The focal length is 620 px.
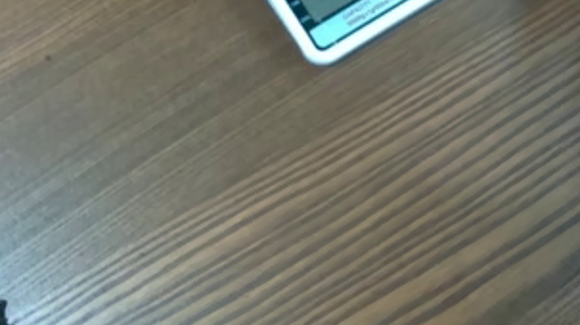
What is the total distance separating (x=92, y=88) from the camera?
0.353 meters

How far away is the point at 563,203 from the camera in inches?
13.68

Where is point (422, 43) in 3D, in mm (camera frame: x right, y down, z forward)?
(78, -71, 359)

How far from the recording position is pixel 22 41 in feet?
1.170

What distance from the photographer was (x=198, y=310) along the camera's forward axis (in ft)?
1.108

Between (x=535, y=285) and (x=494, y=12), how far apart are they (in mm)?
160

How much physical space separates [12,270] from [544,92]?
313 mm

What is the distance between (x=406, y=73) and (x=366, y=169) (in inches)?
2.40

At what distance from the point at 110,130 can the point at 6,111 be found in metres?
0.059

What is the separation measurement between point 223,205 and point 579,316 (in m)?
0.206

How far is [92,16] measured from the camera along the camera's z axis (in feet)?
1.177

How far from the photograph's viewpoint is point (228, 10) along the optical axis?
0.360 m

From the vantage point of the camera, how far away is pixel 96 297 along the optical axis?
0.338 metres

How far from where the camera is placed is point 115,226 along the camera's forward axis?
1.125ft

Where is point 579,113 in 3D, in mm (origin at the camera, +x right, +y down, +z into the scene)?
(169, -29, 355)

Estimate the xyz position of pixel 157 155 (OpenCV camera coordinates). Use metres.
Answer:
(-0.073, -0.004, 0.348)

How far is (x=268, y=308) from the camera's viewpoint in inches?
13.32

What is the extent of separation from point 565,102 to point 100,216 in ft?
0.893
